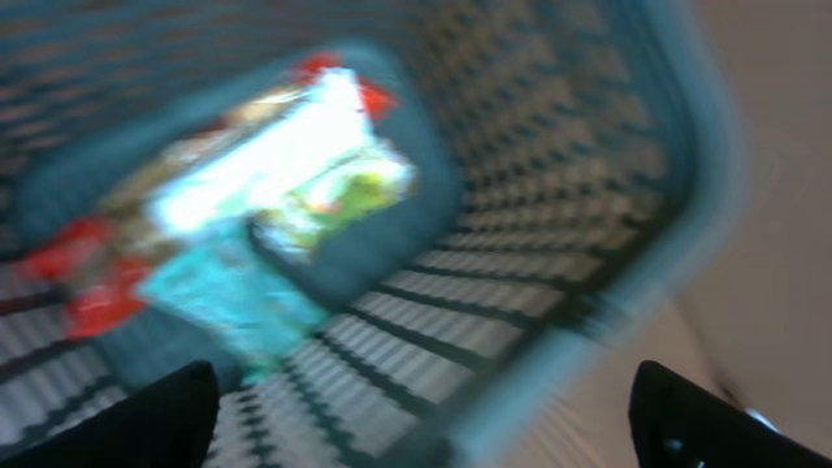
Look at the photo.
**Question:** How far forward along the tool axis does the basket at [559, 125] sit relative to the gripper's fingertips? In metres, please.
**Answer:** Estimated 0.265 m.

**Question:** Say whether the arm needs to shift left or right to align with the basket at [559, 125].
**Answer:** I'd say right.

